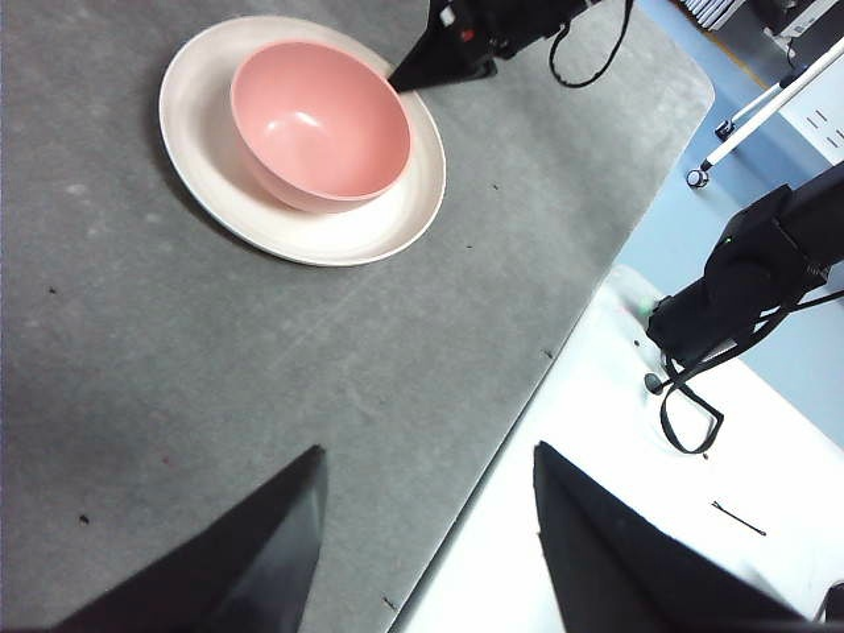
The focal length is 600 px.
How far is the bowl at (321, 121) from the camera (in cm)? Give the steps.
True span ~ 12.2 cm
Edges: (300, 41), (345, 209)
Apparent span = sqrt((345 - 300)**2 + (209 - 41)**2) = 174 px
Depth = focal length * true span / apparent span = 600 * 12.2 / 174 = 42.1 cm
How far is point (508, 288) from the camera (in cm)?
48.3
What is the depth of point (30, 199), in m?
0.339
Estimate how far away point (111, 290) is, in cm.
33.7
